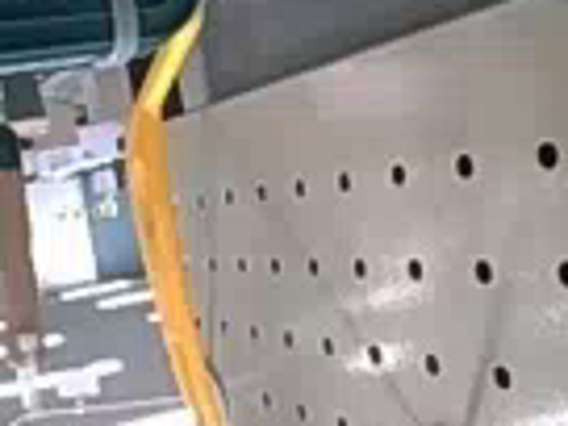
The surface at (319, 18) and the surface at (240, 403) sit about 17.1 centimeters from each other.
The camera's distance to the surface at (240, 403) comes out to 41.2 centimeters.
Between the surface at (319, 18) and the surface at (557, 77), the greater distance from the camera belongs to the surface at (319, 18).
